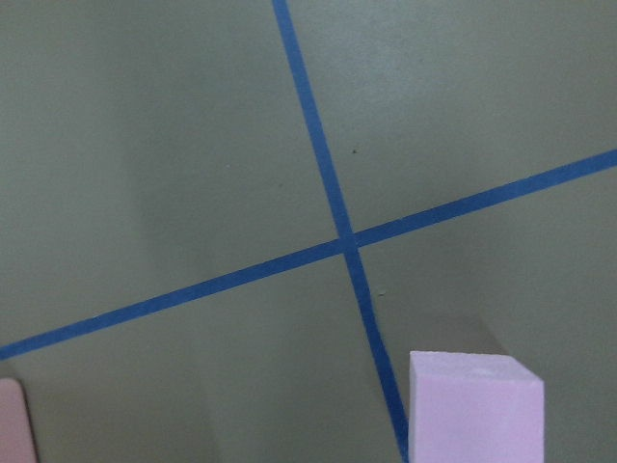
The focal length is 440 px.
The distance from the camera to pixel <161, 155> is 32.9 cm.
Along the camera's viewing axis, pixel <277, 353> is 30.5 cm out.
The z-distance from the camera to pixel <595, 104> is 28.4 cm.
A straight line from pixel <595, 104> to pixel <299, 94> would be 19.4 cm long.
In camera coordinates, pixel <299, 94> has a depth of 31.6 cm.
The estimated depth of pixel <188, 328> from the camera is 31.5 cm.
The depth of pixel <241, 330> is 30.9 cm.
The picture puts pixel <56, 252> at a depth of 33.5 cm.
